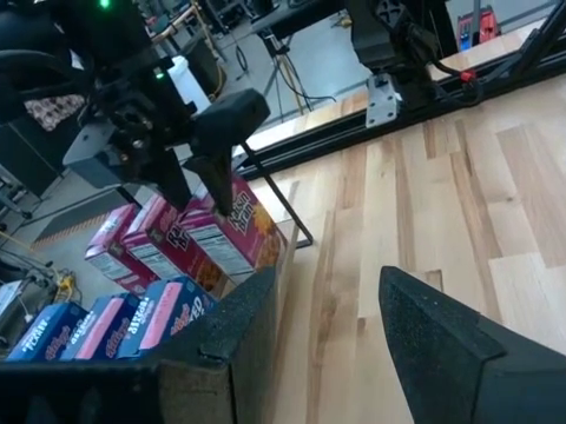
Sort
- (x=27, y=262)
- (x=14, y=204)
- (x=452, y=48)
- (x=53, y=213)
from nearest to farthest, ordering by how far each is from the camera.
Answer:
(x=452, y=48)
(x=27, y=262)
(x=53, y=213)
(x=14, y=204)

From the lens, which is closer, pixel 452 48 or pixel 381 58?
pixel 381 58

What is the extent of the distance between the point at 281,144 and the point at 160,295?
48.4cm

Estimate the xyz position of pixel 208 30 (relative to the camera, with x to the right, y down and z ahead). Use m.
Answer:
(-0.958, -2.340, 4.935)

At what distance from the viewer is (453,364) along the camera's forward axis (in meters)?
0.07

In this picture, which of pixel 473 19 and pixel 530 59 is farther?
pixel 473 19

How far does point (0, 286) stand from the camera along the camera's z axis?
3268 millimetres

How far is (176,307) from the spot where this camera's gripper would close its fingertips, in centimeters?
19.5

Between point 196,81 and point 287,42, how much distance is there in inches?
136.38

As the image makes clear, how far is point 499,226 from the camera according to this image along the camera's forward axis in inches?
14.74

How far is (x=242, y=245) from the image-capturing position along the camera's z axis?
1.259 feet

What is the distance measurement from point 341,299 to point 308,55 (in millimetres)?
3867

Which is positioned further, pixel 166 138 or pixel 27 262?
pixel 27 262

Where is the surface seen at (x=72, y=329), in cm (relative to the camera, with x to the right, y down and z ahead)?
(-19.5, 10.9, 35.7)

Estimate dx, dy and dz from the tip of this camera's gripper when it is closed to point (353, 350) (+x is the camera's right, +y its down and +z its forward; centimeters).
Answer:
(5.4, 11.3, 25.4)

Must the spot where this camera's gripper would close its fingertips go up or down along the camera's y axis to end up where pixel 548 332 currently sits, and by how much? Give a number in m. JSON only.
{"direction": "down", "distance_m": 0.073}

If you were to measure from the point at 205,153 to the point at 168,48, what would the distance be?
480.0 cm

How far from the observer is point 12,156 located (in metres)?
4.90

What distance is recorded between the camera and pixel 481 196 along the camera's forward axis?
16.28 inches

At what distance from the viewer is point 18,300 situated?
9.436ft

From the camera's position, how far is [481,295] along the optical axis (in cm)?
33.5

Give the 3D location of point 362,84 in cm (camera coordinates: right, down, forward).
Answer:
(59.3, -95.0, 282.4)

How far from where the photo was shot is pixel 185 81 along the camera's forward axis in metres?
4.12

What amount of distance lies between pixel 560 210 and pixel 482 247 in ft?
0.26

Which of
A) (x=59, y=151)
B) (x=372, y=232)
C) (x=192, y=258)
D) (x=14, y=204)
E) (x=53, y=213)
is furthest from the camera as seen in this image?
(x=59, y=151)

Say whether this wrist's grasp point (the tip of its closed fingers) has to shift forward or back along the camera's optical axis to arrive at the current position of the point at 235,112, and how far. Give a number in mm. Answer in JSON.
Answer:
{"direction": "forward", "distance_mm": 175}

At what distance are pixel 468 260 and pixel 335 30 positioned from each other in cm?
424.4
